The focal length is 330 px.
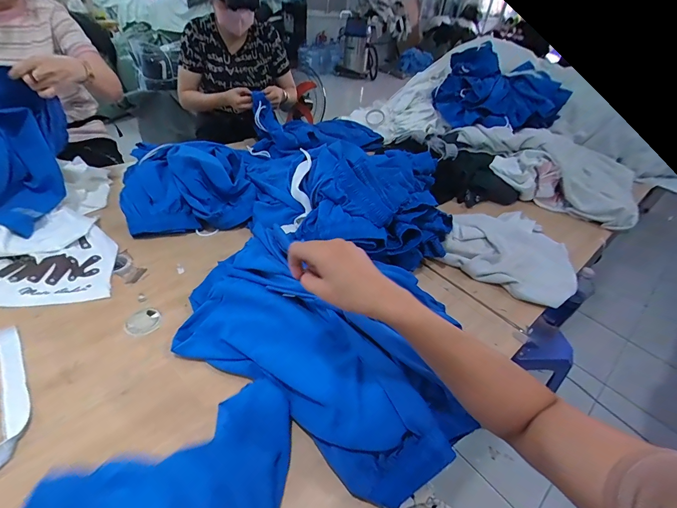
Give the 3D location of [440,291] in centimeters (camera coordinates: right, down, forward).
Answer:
(23.9, 8.7, 77.8)

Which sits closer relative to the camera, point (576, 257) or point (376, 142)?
point (576, 257)

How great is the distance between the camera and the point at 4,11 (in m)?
0.870

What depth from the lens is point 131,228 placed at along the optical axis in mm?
806

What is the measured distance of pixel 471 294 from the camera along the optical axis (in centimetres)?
78.0

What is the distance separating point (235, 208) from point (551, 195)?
0.980 metres

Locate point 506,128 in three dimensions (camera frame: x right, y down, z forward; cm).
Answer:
(54.8, -40.8, 108.4)

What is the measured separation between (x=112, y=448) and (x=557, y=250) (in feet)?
3.525

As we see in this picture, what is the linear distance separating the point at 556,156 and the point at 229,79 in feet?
3.777

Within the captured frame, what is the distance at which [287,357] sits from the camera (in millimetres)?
544

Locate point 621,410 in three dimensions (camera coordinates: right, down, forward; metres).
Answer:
(1.183, 0.654, 1.393)

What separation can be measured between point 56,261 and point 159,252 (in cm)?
19.8

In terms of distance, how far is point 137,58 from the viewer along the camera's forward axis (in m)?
1.921

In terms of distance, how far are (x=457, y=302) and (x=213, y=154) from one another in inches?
28.66

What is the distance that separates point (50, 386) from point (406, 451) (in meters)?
0.561

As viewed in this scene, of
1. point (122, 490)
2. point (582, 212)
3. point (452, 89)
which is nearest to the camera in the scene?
point (122, 490)

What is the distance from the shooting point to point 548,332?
105.8cm

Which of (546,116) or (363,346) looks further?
(546,116)

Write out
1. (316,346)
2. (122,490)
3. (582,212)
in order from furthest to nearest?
1. (582,212)
2. (316,346)
3. (122,490)

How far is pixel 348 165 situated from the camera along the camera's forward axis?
744 millimetres

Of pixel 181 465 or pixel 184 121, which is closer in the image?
pixel 181 465

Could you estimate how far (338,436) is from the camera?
1.498ft

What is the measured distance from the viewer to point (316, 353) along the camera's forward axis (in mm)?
526
